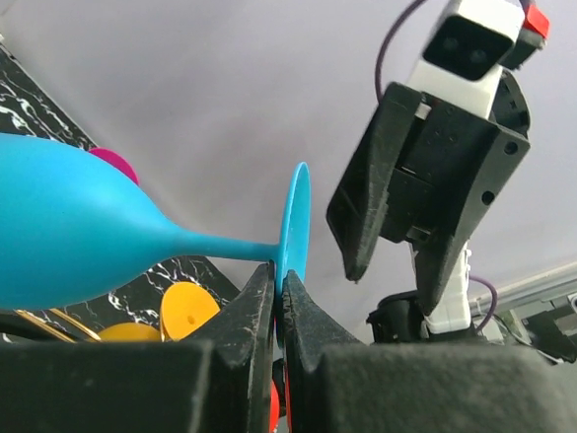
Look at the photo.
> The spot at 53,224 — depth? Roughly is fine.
~140 millimetres.
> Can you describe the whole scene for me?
A dark gripper at the bottom of the view has its tips at the foot of a bright blue goblet lying sideways. Other colourful round pieces in pink, orange, yellow and red are partly visible behind it, near a dark patterned surface. A second black and white robot arm reaches in from the right against a light grey background.
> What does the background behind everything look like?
It is mostly a plain, light grey surface, with a dark area with a pale pattern on the left.
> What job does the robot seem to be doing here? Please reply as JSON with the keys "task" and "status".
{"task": "handling a blue plastic goblet", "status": "the goblet's foot is at the tips of the gripper's jaws"}
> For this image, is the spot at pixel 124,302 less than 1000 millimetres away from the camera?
Yes.
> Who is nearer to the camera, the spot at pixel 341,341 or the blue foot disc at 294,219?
The spot at pixel 341,341.
